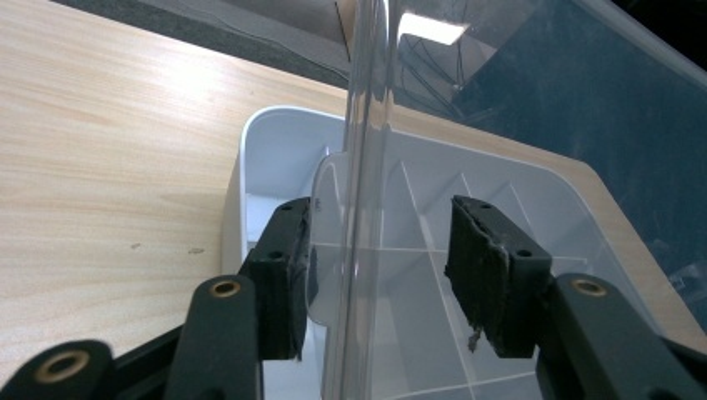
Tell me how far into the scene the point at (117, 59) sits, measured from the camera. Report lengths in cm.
27.6 centimeters
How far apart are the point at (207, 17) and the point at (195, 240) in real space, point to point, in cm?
149.3 centimeters
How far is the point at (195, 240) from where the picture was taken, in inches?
9.0 inches
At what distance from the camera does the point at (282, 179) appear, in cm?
25.6 centimeters
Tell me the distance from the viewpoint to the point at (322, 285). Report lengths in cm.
9.4 centimeters
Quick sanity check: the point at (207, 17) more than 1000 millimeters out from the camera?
Yes
